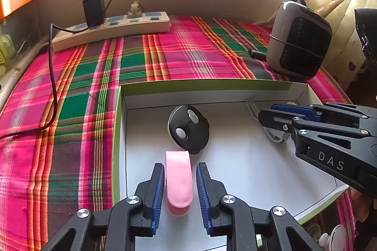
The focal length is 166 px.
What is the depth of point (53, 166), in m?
0.126
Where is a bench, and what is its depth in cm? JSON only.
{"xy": [136, 61], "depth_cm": 22.6}
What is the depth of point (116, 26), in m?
0.261
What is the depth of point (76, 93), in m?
0.182
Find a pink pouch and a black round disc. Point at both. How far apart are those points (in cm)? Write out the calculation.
Pink pouch: at (179, 179), depth: about 10.8 cm
Black round disc: at (188, 128), depth: about 13.6 cm
Gap in the image plane: about 3.5 cm
Depth gap = 13.6 - 10.8 = 2.8 cm
Straight-line distance = sqrt(gap in the image plane^2 + depth gap^2) = sqrt(3.5^2 + 2.8^2) = 4.5 cm
